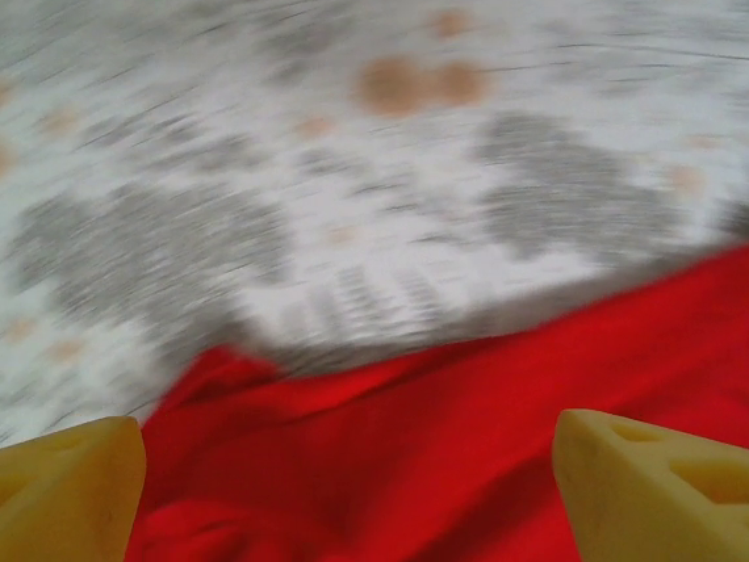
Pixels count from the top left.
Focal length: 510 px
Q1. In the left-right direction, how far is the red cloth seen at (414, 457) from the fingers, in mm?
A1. 35 mm right to line up with the red cloth seen at (414, 457).

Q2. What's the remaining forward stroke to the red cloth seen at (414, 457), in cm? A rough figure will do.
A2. The red cloth seen at (414, 457): 11 cm.

